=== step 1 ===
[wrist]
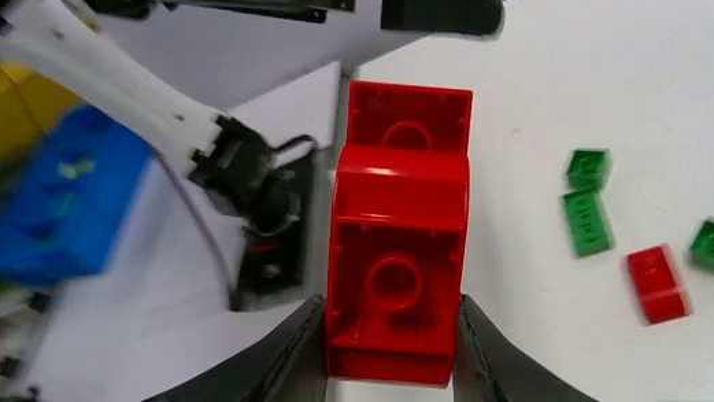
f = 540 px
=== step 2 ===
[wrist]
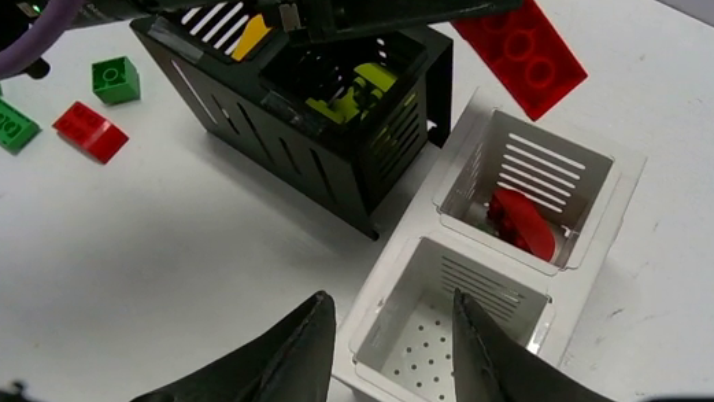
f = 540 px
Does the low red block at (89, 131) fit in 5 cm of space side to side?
yes
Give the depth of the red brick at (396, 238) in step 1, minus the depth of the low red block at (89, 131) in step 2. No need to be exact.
-33 cm
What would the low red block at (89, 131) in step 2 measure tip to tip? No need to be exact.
approximately 6 cm
